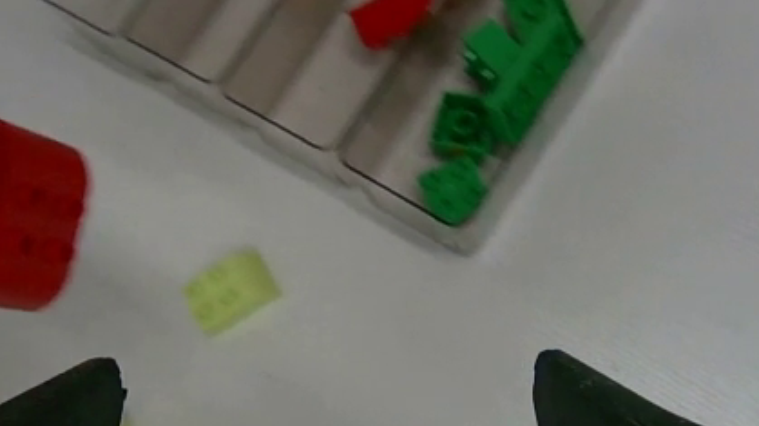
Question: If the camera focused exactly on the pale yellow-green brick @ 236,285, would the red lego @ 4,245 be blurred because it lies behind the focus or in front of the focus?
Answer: in front of the focus

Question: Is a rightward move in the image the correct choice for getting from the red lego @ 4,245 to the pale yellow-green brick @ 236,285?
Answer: yes

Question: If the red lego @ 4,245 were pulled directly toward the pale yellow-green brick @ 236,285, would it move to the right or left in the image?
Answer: right

